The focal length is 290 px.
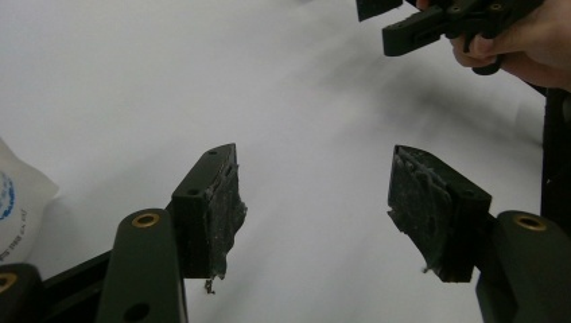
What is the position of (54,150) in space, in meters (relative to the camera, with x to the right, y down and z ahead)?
(-0.127, -0.006, 0.160)

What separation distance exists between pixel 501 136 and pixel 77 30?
16.38 inches

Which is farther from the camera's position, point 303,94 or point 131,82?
point 303,94

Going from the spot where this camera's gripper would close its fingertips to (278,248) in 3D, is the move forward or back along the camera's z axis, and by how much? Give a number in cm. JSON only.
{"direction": "forward", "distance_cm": 6.0}

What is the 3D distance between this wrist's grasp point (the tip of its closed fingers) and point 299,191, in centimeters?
8.9

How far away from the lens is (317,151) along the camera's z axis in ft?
0.733

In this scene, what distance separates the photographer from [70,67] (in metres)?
0.191

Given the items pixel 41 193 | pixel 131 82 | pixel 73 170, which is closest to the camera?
pixel 41 193

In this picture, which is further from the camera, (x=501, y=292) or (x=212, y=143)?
(x=212, y=143)

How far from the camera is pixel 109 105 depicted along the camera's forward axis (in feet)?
0.610

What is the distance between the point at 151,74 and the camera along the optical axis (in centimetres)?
21.0

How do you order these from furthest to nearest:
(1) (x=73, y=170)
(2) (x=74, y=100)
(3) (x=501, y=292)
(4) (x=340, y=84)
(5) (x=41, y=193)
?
(4) (x=340, y=84) > (2) (x=74, y=100) > (1) (x=73, y=170) > (5) (x=41, y=193) > (3) (x=501, y=292)

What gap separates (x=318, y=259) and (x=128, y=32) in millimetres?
218

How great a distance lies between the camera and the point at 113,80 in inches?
7.76

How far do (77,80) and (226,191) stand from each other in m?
0.171

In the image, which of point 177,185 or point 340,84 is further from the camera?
point 340,84

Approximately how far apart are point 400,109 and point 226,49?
6.91 inches

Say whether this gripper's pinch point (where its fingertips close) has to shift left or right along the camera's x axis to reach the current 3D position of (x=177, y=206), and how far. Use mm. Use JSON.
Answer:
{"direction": "left", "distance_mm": 35}

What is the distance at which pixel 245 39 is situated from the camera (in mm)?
268

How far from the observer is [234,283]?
154 mm

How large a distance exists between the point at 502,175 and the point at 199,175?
319mm

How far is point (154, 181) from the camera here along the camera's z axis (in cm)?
16.9

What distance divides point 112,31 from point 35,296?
225 mm

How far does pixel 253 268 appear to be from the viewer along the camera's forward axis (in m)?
0.161

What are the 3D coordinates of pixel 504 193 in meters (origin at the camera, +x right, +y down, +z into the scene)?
(0.207, 0.030, 0.274)

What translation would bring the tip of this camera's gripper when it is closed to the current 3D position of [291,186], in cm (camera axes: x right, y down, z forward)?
(-0.6, 1.5, 8.7)

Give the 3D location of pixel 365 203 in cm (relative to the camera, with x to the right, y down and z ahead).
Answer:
(5.8, 3.0, 21.1)
